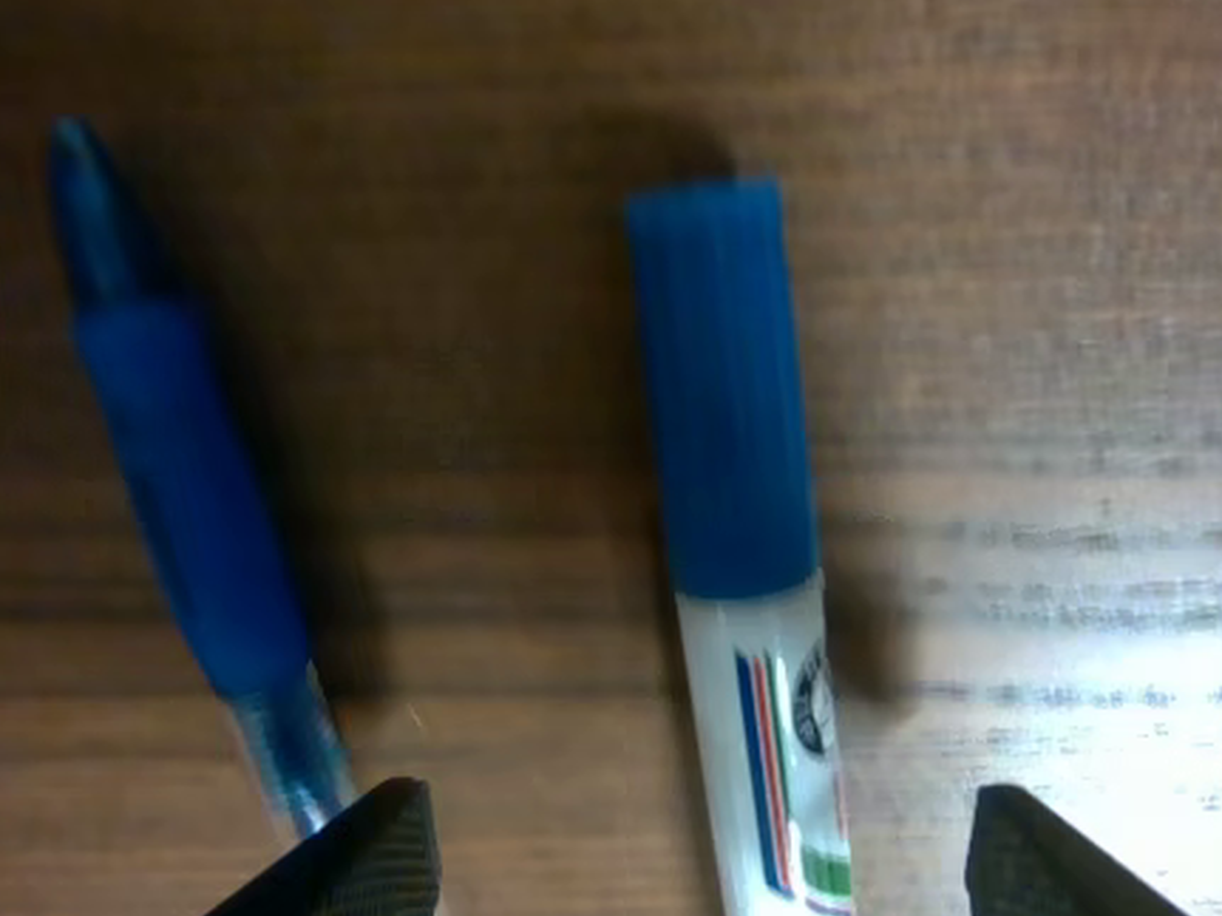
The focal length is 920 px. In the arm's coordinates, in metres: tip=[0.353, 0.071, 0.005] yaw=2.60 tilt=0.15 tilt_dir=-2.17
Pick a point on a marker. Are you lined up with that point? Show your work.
Marker: pixel (704, 228)
Going straight down, the gripper lands at: (704, 808)
Gap right in the image ≈ -0.001 m
Gap up in the image ≈ 0.059 m
Image right, in the arm's axes = (cos(yaw), sin(yaw)) = (cos(2.60), sin(2.60)) = (-0.857, 0.516)
Image up, in the arm's axes = (-sin(yaw), cos(yaw)) = (-0.516, -0.857)
Move = gap right × image right + gap up × image up = -0.001 × (-0.857, 0.516) + 0.059 × (-0.516, -0.857) = (-0.030, -0.051) m
Goal = tip + move = (0.353, 0.071) + (-0.030, -0.051) = (0.323, 0.020) m
Length of the move = √((-0.030)² + (-0.051)²) = 0.059 m
Lined up (within 0.02 m)? 0.059 ≥ 0.02, so no
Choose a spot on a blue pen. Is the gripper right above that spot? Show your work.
Blue pen: pixel (137, 321)
Going straight down, the gripper lands at: (704, 808)
Gap right in the image ≈ -0.054 m
Gap up in the image ≈ 0.051 m
Image right, in the arm's axes = (cos(yaw), sin(yaw)) = (cos(2.60), sin(2.60)) = (-0.857, 0.516)
Image up, in the arm's axes = (-sin(yaw), cos(yaw)) = (-0.516, -0.857)
Move = gap right × image right + gap up × image up = -0.054 × (-0.857, 0.516) + 0.051 × (-0.516, -0.857) = (0.020, -0.072) m
Goal = tip + move = (0.353, 0.071) + (0.020, -0.072) = (0.373, -0.001) m
Length of the move = √(0.020² + (-0.072)²) = 0.075 m
Lined up (within 0.02 m)? 0.075 ≥ 0.02, so no
